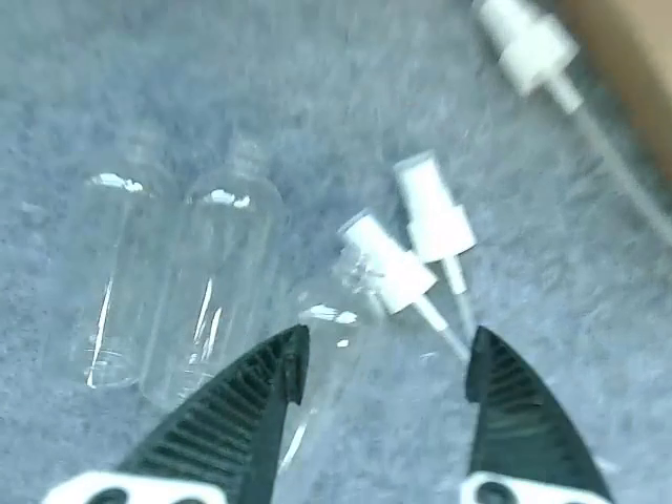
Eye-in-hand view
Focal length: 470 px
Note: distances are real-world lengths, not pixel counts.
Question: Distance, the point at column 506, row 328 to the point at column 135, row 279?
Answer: 6.5 inches.

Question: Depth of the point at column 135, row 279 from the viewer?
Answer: 8.6 inches.

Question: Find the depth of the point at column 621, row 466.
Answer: 7.4 inches.

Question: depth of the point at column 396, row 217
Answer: 7.9 inches.

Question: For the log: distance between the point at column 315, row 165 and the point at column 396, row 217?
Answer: 1.7 inches.

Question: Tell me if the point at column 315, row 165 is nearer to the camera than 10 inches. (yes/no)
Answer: Yes.

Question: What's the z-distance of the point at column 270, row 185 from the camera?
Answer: 8.2 inches.

